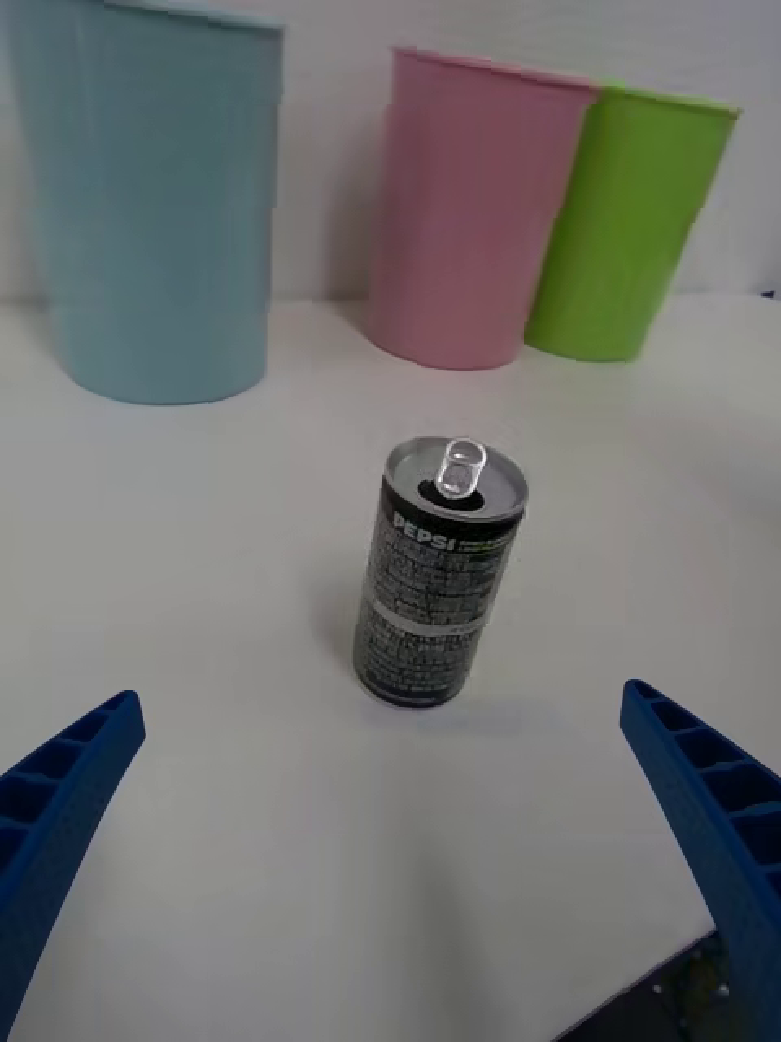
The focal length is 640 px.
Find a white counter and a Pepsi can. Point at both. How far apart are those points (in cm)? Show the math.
White counter: at (243, 782), depth ≈ 23.0 cm
Pepsi can: at (438, 570), depth ≈ 22.4 cm
Offset in the image plane ≈ 10.4 cm
Depth offset = 23.0 - 22.4 = 0.6 cm
Total distance = sqrt(offset in the image plane^2 + depth offset^2) = sqrt(10.4^2 + 0.6^2) = 10.4 cm
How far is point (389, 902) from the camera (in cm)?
20.5
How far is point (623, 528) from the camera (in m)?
0.40
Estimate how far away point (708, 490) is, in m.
0.45
